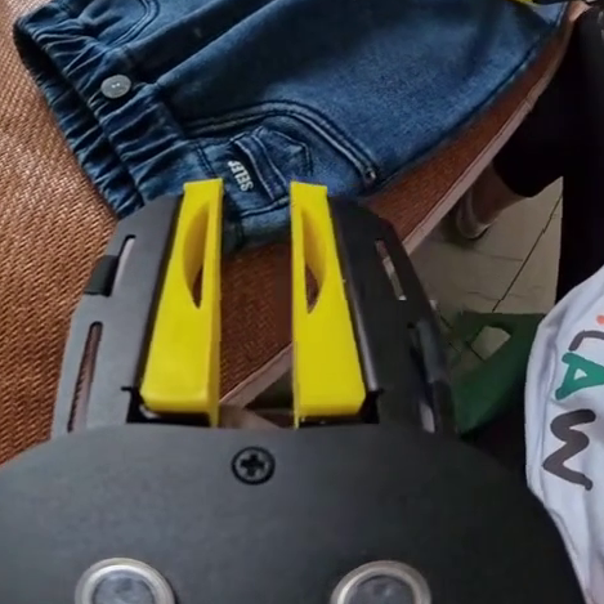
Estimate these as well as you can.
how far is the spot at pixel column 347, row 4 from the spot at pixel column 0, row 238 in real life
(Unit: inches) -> They're about 15.8 inches apart.
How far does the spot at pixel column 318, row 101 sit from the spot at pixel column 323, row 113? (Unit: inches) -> About 0.7 inches apart.
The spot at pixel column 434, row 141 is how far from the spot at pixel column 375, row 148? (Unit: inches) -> approx 2.6 inches
